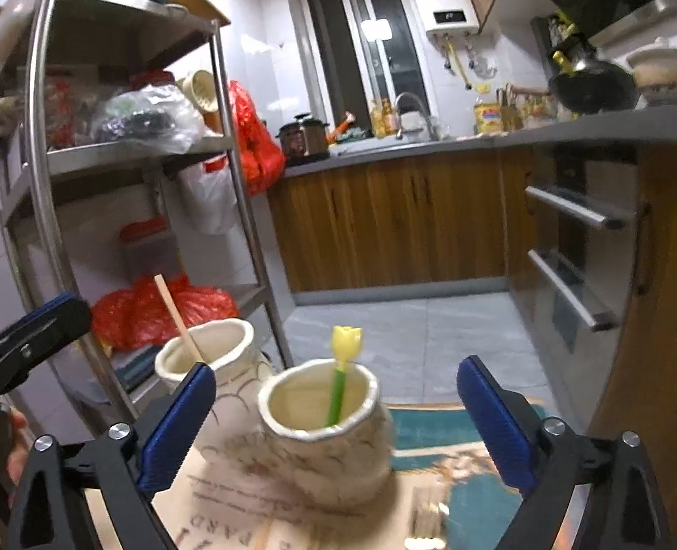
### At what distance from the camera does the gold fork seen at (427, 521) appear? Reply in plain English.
0.167 metres, roughly.

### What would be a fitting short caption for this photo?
Robot gripper in a home kitchen

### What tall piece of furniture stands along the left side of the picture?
A metal shelf rack

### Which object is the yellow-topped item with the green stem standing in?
It is standing in the front cream-coloured ceramic pot.

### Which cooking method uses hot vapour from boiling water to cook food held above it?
Steaming

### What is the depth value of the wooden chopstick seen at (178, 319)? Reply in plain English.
Roughly 0.234 metres.

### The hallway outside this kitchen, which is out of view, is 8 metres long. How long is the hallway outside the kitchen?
The hallway is 8 metres long.

